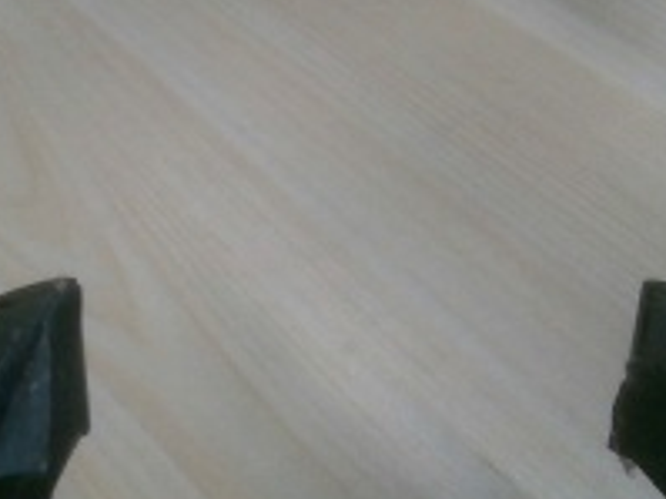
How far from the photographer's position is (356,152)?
0.592ft

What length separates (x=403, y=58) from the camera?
0.646ft

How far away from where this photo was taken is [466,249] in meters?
0.165

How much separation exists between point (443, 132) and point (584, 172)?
3.4 cm

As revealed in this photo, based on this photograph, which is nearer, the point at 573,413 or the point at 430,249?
the point at 573,413

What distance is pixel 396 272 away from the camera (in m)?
0.162

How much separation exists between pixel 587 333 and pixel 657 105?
2.65 inches

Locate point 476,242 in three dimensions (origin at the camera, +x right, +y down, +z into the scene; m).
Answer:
(0.032, -0.001, 0.166)

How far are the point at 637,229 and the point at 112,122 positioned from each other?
131mm

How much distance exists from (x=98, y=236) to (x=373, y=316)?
0.068 meters

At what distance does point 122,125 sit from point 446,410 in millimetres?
110

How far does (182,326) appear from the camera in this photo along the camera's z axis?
156 mm

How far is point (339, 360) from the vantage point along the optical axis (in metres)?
0.151

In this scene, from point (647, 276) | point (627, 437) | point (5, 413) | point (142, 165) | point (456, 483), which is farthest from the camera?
point (142, 165)

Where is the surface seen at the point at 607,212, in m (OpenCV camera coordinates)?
(0.062, -0.008, 0.169)

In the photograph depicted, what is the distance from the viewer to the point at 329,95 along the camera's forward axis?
0.191 meters

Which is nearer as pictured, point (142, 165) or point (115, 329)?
point (115, 329)

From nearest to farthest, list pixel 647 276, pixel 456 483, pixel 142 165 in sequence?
pixel 456 483 → pixel 647 276 → pixel 142 165

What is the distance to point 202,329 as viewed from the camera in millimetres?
156

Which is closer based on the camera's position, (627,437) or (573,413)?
(627,437)

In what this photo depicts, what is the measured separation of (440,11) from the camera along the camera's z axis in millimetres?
206

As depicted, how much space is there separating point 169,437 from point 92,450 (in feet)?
0.052

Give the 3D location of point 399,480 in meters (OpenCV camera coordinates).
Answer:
(0.013, 0.044, 0.138)
